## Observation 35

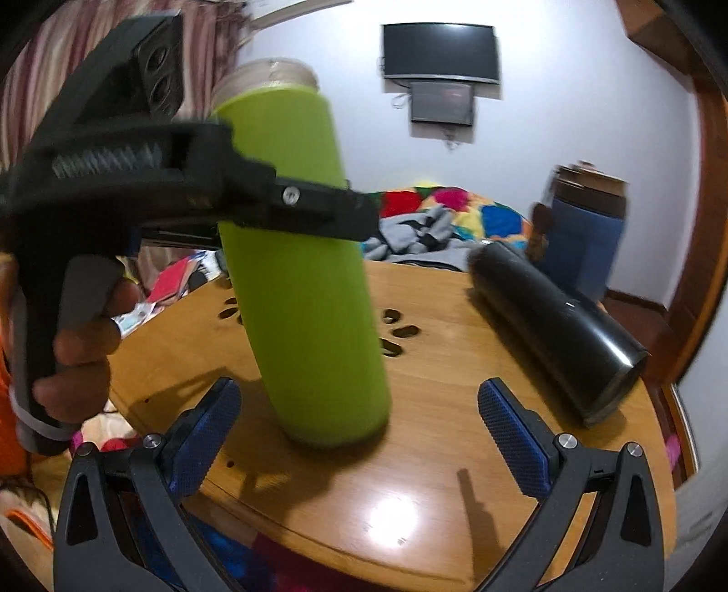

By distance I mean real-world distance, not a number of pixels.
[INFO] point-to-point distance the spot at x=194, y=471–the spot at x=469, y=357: 20 centimetres.
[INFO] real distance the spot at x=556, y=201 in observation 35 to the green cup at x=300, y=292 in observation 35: 23 centimetres.
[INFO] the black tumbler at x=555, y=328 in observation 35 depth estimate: 16 centimetres.
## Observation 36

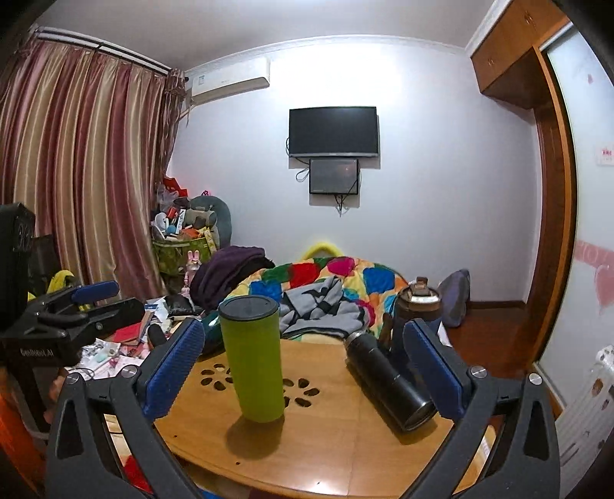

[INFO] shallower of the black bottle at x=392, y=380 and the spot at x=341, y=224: The black bottle at x=392, y=380.
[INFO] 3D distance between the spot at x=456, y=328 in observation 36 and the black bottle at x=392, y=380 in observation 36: 182 centimetres.
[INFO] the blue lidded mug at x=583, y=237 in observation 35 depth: 18 centimetres.
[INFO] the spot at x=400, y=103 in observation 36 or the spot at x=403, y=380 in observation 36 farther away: The spot at x=400, y=103 in observation 36.
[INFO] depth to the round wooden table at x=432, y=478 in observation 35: 12 centimetres.
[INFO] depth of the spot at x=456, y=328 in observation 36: 160 centimetres.
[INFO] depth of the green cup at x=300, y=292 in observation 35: 11 centimetres.
